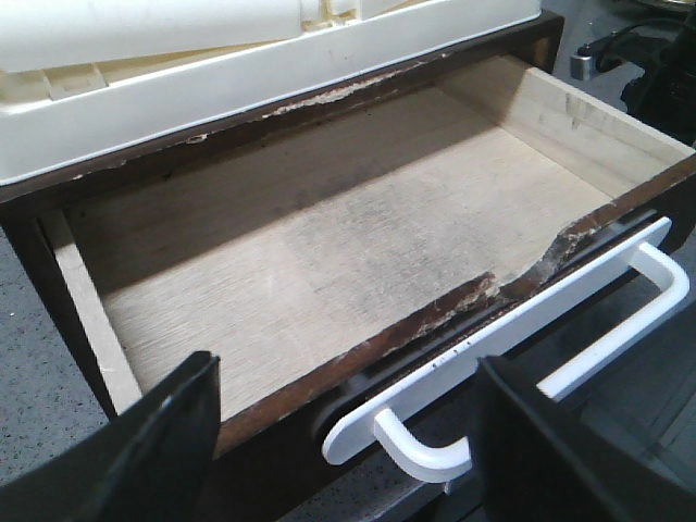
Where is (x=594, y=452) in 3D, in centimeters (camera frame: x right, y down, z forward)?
(3.5, 3.1, 7.8)

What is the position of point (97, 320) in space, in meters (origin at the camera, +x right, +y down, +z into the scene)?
(-0.098, 0.031, 0.210)

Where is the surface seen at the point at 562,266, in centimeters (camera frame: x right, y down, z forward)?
(9.3, 1.2, 23.4)

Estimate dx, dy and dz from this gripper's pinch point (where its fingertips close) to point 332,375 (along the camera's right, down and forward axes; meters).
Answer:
(-0.005, 0.012, 0.060)

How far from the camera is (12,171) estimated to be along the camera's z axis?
211 millimetres

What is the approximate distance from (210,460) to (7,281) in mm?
435

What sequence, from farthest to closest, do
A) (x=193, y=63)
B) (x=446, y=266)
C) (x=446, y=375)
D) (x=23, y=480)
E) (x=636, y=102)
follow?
(x=636, y=102) > (x=446, y=266) > (x=193, y=63) > (x=446, y=375) > (x=23, y=480)

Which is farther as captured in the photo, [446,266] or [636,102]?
[636,102]

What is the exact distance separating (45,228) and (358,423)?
16.1 centimetres

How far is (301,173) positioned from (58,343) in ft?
0.75

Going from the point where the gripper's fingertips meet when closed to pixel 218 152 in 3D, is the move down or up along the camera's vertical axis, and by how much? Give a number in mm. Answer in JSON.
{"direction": "up", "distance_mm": 74}

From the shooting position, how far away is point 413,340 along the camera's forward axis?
0.19 meters

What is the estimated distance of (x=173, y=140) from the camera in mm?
238

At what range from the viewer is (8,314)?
0.43 meters

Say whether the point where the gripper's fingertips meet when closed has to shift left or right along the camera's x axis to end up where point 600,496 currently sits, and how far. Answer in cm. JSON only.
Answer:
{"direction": "right", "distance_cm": 3.1}

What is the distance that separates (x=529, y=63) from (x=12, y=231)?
13.17 inches

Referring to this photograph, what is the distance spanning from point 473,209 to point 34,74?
0.25 meters

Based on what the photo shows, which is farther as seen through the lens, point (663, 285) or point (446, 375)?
point (663, 285)

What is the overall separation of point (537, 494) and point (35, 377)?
0.40m

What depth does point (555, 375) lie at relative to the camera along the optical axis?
0.21 meters

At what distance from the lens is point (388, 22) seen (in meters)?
0.28

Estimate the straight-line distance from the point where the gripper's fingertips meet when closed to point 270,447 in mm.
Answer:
70

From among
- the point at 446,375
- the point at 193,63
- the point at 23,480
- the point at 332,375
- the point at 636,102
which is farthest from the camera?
the point at 636,102

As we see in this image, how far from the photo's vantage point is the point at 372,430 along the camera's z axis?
0.20m

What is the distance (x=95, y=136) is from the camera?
0.22 m

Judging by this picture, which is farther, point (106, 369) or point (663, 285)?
point (663, 285)

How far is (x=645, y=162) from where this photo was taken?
330mm
